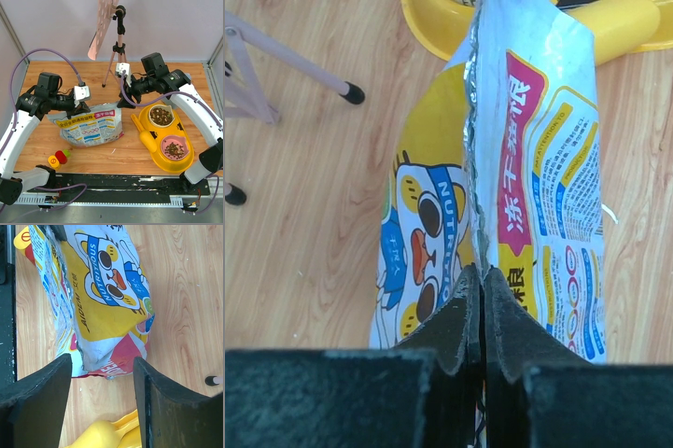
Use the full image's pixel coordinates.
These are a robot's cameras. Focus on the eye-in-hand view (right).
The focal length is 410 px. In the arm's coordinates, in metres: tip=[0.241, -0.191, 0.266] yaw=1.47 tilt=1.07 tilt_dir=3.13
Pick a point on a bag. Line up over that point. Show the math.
Bag: at (532, 168)
Where the gripper would land: (524, 291)
Gap right in the image ≈ 0.016 m
Gap up in the image ≈ 0.058 m
Image right, in the arm's axes = (cos(yaw), sin(yaw)) = (cos(1.47), sin(1.47)) = (0.101, 0.995)
Image up, in the arm's axes = (-sin(yaw), cos(yaw)) = (-0.995, 0.101)
Move = gap right × image right + gap up × image up = 0.016 × (0.101, 0.995) + 0.058 × (-0.995, 0.101) = (-0.056, 0.022) m
Goal = tip + move = (0.241, -0.191) + (-0.056, 0.022) = (0.185, -0.169) m
Distance to move = √((-0.056)² + 0.022²) = 0.060 m
Lined up before moving (within 0.02 m)? 0.060 ≥ 0.02, so no
